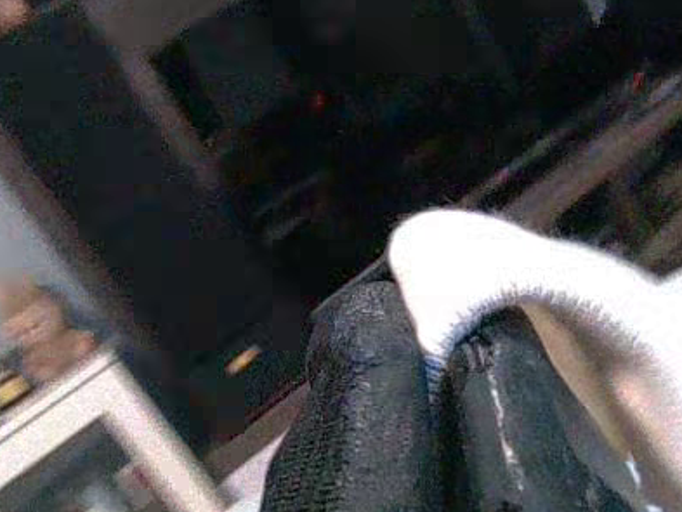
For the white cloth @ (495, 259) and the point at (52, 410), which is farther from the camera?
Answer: the point at (52, 410)
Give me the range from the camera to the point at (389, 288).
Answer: 8.8 centimeters
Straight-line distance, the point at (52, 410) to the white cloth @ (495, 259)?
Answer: 117.0 centimeters
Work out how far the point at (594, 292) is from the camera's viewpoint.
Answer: 7.8 centimeters
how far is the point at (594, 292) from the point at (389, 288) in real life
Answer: 2.4 centimeters
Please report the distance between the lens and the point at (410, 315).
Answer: 8.1 centimeters
